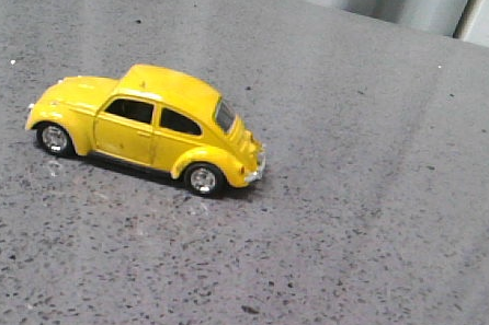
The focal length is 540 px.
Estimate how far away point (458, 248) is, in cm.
25.4
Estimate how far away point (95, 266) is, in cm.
19.4
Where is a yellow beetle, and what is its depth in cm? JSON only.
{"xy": [156, 117], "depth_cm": 23.2}
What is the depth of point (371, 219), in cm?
25.9
